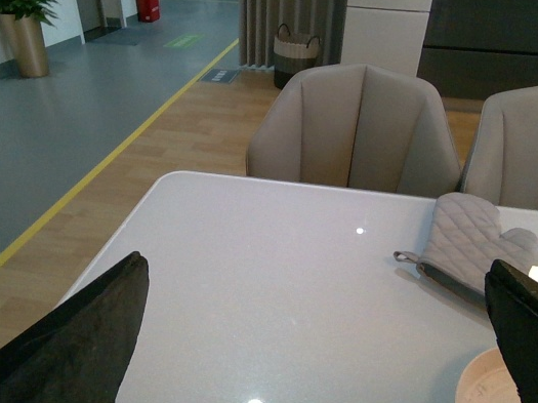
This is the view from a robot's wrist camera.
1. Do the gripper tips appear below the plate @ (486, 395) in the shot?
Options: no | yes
no
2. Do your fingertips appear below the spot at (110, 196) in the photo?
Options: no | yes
yes
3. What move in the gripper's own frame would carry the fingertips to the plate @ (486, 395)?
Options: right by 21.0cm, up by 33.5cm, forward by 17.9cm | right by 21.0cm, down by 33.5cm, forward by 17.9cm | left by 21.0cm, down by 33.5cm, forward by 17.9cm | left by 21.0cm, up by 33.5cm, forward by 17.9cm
right by 21.0cm, down by 33.5cm, forward by 17.9cm
